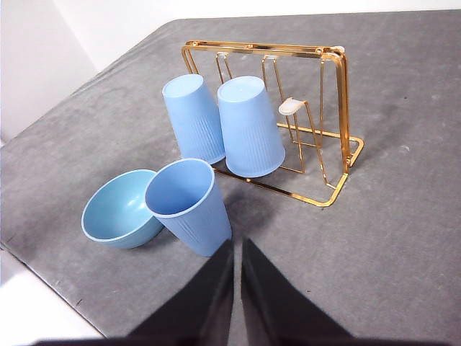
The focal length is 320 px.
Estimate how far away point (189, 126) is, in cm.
42.3
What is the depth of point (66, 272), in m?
0.456
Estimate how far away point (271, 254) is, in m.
0.384
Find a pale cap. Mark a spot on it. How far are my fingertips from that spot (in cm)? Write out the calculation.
Where the fingertips would meet: at (238, 250), depth ~ 12.3 cm
Pale cap: at (289, 107), depth ~ 33.1 cm
Ahead = object depth - fingertip depth = 33.1 - 12.3 = 20.8 cm
Right of the fingertips ~ 5.4 cm
Down from the fingertips ~ -9.5 cm
Total distance = sqrt(ahead**2 + right**2 + down**2) = sqrt(20.8**2 + 5.4**2 + (-9.5)**2) = 23.5 cm
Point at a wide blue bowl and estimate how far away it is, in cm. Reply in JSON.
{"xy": [119, 209], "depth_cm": 48.2}
